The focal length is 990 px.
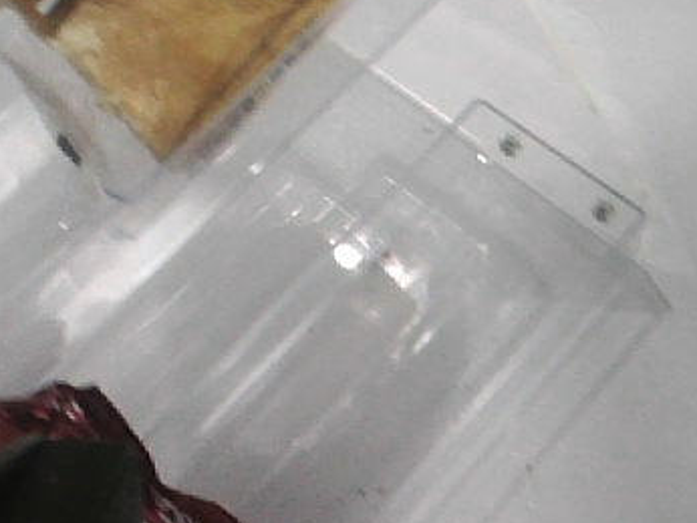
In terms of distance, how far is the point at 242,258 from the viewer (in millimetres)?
396

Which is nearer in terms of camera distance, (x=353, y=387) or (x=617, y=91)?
(x=353, y=387)

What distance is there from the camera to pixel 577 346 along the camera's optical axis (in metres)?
0.36

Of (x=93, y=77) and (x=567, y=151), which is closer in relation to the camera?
(x=93, y=77)

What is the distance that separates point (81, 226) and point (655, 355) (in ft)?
0.76

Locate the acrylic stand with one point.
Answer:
[466,280]

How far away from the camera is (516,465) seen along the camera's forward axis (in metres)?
0.34

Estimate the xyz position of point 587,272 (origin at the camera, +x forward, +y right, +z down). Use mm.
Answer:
(371, 91, 4)

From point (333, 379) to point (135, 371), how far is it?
0.244ft

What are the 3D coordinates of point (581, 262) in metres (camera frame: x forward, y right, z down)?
(0.373, 0.089, 0.000)

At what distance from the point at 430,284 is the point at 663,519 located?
4.79 inches

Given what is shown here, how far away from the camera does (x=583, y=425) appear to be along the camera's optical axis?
0.34 meters

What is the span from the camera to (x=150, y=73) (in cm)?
25.4

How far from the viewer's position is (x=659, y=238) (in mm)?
372

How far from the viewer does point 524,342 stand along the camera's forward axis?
362 mm

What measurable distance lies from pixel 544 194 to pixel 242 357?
0.13 m

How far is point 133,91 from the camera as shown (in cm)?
25.3
